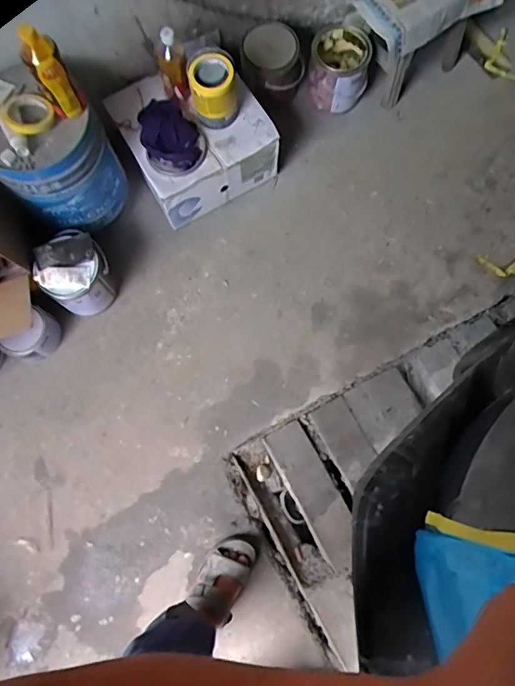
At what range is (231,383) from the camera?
1.18 metres

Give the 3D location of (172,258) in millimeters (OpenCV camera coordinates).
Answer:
(-219, -216, 1232)

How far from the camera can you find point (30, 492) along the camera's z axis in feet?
3.61

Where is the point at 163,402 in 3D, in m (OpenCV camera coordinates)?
(-0.227, 0.143, 1.158)

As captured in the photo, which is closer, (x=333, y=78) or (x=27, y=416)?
(x=27, y=416)

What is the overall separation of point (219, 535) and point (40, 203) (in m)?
0.83

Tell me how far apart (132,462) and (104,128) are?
0.76 m

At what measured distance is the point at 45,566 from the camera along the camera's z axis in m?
1.08

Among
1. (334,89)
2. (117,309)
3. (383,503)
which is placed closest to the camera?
(383,503)

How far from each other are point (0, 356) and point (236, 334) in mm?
537

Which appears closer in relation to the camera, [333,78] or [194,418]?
[194,418]

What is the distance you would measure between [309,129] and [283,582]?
1.21 meters

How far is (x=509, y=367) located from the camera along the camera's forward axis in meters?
0.59

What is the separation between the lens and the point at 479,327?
49.88 inches

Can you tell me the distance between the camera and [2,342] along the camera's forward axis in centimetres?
99.9

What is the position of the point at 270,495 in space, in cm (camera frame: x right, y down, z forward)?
(3.2, 36.7, 115.6)

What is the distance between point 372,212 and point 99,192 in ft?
2.33

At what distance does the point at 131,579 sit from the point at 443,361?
0.92 meters

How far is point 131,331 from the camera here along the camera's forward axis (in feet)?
3.83

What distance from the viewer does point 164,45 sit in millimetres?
1047

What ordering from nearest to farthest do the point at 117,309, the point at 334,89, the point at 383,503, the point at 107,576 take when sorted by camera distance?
the point at 383,503 < the point at 107,576 < the point at 117,309 < the point at 334,89

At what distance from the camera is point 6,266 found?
1.05 metres
